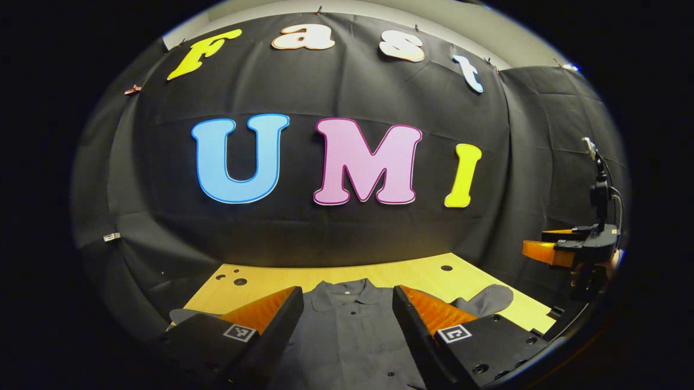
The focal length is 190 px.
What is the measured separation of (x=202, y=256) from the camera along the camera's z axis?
1.985 feet

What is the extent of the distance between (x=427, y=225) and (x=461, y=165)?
1.009ft

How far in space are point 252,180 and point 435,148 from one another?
62.5 cm

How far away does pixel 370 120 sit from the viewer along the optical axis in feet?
1.81

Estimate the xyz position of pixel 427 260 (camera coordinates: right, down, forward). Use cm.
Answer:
(37.0, 33.7, 75.8)

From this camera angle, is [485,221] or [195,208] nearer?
[195,208]

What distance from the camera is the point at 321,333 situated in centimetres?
35.7

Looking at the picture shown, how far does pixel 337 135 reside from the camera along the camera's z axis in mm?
544

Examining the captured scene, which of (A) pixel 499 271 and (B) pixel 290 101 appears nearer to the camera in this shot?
(B) pixel 290 101

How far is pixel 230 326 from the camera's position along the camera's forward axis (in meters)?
0.06

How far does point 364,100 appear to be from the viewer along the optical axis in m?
0.53

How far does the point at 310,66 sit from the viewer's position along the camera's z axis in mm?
470

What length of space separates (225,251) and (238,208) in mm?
262

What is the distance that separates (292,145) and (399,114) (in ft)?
1.19

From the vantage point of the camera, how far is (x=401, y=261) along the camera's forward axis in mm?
760

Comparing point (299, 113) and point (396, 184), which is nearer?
point (299, 113)

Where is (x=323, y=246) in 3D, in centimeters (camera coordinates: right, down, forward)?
(-8.8, 21.6, 67.1)

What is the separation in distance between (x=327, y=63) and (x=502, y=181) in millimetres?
934

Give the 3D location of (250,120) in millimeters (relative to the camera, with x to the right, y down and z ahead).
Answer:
(-293, -262, 480)

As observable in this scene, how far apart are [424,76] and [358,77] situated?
25.6 cm

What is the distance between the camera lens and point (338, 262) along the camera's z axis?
0.72 metres

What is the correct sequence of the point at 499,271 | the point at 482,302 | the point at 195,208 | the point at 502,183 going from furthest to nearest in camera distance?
the point at 502,183, the point at 499,271, the point at 195,208, the point at 482,302

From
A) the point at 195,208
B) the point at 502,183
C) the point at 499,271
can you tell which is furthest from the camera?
the point at 502,183
